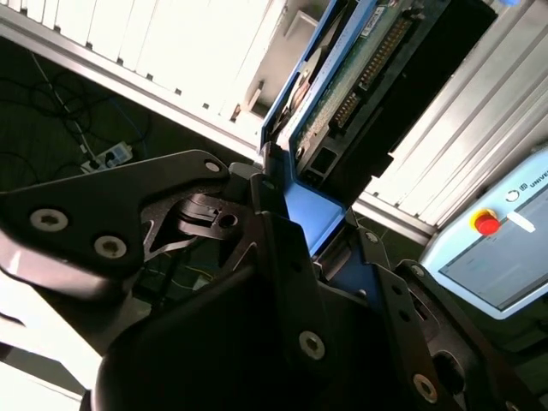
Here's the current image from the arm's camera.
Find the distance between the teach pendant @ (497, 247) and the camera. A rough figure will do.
52 centimetres
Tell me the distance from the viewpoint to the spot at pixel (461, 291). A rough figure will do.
57 centimetres
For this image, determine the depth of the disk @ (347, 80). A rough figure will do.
13 centimetres
